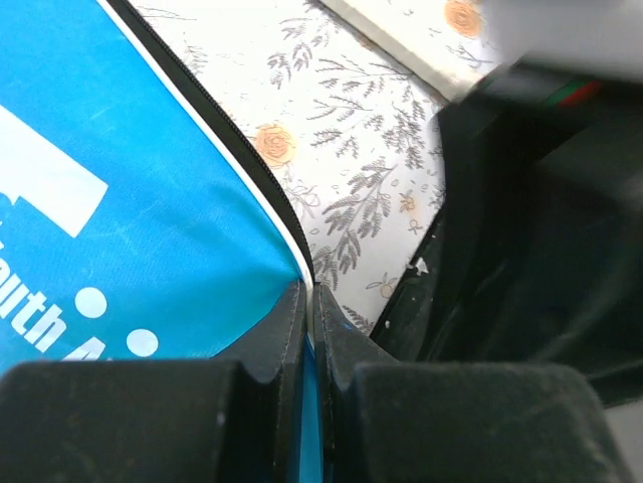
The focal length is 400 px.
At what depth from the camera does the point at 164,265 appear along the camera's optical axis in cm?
14.7

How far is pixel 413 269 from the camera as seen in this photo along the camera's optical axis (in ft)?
0.85

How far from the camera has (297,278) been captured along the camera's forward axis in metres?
0.14

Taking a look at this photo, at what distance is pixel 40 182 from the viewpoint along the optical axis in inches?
6.08

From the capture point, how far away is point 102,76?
15.4cm

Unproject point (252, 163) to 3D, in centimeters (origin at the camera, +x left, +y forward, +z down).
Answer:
(2.2, 14.5, -3.0)

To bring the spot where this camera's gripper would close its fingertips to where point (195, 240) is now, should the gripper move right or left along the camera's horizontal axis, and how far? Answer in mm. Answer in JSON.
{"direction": "left", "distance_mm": 43}

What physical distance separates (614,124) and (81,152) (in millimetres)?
173

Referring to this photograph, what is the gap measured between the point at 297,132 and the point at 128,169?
0.13 meters

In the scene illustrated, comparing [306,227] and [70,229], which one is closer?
[70,229]

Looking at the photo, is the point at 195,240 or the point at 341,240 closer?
the point at 195,240

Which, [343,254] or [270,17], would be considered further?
[270,17]

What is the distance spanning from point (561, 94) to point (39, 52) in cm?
18.5

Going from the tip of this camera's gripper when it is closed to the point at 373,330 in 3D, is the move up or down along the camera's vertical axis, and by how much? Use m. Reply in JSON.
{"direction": "down", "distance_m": 0.034}

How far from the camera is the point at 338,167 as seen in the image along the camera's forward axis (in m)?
0.26

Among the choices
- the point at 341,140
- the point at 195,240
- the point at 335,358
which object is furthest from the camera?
the point at 341,140

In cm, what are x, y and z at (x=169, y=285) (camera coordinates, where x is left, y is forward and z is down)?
(5.4, 14.7, 1.5)

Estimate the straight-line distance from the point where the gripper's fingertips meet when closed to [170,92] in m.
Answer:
0.10

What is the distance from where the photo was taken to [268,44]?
269 millimetres

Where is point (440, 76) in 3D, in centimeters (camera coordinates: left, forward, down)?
(-10.0, 30.8, -13.2)

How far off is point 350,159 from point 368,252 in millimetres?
64

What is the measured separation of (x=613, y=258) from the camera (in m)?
0.09

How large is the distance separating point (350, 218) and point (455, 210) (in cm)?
12.6

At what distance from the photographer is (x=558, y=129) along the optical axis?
0.322 ft

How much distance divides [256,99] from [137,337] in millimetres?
169

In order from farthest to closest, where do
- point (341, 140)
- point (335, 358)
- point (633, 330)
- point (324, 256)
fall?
point (341, 140) > point (324, 256) > point (633, 330) > point (335, 358)

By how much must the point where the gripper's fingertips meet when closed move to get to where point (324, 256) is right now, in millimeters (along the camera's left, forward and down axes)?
(-8, 90, -11)
